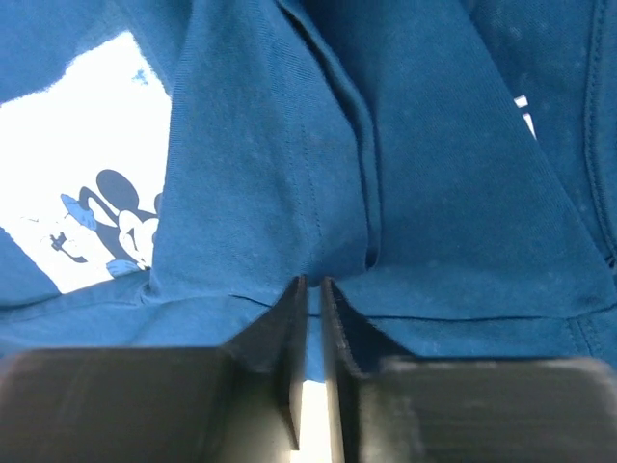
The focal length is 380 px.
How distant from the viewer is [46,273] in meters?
0.261

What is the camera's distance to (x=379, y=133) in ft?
0.412

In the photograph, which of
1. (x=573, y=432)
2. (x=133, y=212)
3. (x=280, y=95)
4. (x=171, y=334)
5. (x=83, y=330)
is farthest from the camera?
(x=83, y=330)

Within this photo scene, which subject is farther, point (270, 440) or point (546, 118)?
point (546, 118)

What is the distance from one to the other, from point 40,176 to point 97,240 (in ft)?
0.145

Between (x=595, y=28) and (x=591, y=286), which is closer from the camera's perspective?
(x=595, y=28)

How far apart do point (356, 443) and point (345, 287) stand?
10.5 centimetres

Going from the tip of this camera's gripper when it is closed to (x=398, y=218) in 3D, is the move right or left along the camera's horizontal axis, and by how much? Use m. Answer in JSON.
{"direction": "right", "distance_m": 0.032}

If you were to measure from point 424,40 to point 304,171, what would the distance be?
2.28 inches

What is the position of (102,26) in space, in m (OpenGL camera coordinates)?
(-0.079, 0.078, -0.138)

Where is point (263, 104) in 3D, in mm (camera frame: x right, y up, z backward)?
(-18, 45, -128)

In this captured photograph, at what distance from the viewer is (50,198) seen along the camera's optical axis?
0.688ft

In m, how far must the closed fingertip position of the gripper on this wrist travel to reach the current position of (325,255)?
0.015

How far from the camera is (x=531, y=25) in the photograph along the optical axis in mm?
97

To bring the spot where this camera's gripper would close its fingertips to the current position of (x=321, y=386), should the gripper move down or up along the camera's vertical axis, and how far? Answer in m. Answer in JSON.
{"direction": "down", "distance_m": 0.072}

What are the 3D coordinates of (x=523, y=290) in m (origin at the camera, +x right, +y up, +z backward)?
(0.077, -0.020, -0.140)

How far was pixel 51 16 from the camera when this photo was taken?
14.2 cm

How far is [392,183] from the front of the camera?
5.31 inches

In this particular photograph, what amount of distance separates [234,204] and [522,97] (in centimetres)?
10.3

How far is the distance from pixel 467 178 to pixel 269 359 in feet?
0.297

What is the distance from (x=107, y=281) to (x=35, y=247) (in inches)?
2.20

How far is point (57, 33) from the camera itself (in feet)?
0.479

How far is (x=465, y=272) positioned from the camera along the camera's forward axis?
0.145m

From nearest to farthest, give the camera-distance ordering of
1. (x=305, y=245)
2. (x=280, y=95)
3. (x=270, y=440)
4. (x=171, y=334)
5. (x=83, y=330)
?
(x=270, y=440) < (x=280, y=95) < (x=305, y=245) < (x=171, y=334) < (x=83, y=330)

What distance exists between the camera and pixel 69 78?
6.18 inches

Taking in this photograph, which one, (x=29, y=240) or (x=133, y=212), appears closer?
(x=133, y=212)

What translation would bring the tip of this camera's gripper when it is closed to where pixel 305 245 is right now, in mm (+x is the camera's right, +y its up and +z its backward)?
(-3, 15, -7)
